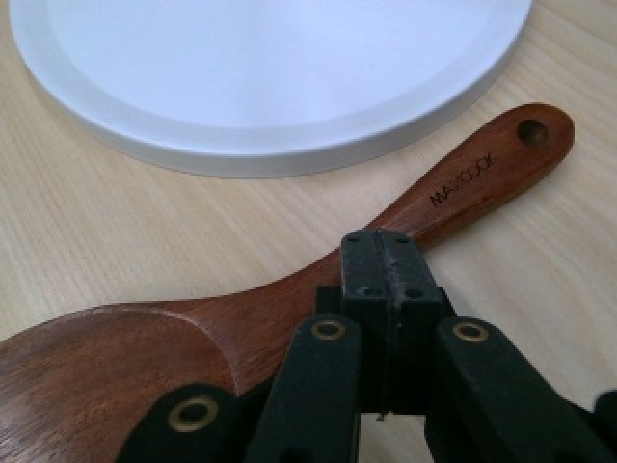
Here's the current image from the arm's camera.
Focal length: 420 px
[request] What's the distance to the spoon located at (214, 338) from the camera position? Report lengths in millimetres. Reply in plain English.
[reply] The spoon located at (214, 338) sits 93 mm from the camera.
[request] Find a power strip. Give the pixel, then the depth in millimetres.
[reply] I don't see the power strip anywhere in the frame.
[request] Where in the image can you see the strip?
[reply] I can't tell, because I don't see any strip.
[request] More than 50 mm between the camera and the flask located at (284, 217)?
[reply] I don't see the flask anywhere in the frame.
